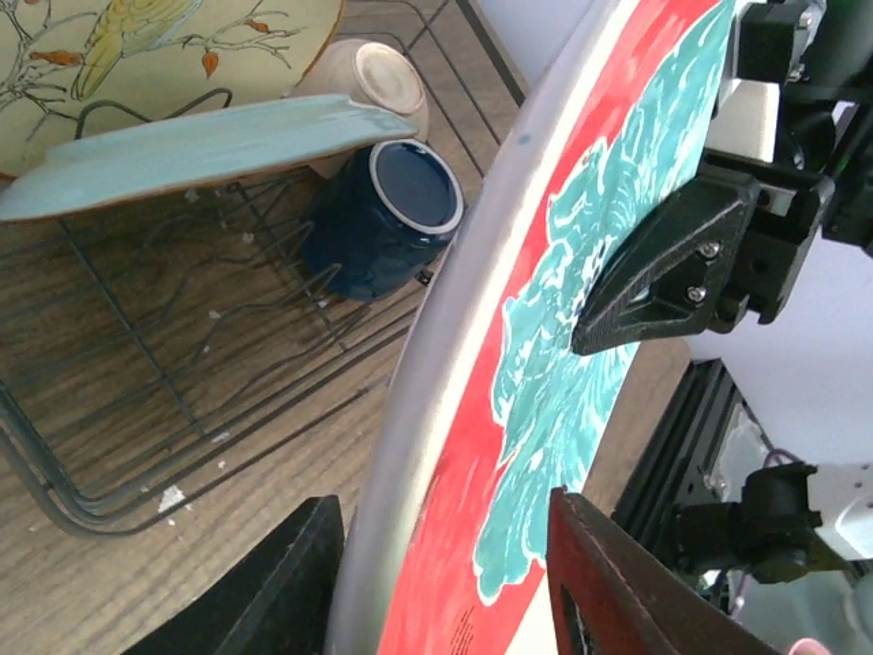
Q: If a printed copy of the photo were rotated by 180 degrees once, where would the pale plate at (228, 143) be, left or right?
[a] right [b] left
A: a
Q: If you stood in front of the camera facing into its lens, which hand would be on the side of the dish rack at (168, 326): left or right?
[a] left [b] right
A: b
